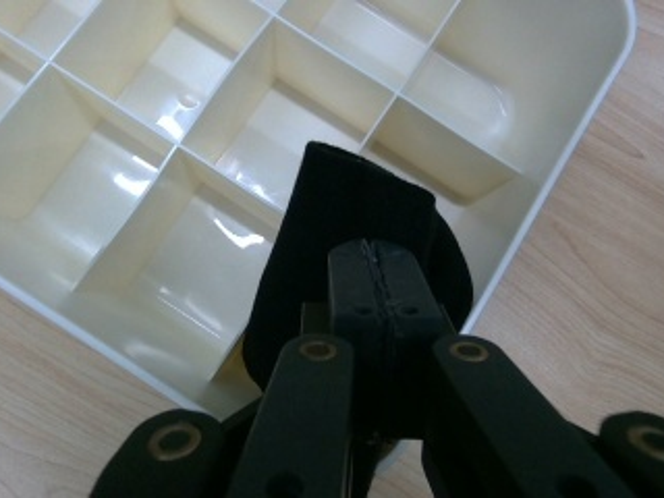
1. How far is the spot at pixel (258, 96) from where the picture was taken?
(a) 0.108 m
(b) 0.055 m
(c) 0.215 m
c
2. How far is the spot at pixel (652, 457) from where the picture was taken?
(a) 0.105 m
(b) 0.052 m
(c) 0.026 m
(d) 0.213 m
b
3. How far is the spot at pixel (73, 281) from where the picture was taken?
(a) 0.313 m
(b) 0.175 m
b
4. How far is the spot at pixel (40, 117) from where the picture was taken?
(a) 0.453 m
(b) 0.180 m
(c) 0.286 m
b
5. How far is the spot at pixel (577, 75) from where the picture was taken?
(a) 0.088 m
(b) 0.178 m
b
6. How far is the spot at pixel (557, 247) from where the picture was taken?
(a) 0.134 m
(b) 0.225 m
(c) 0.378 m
b
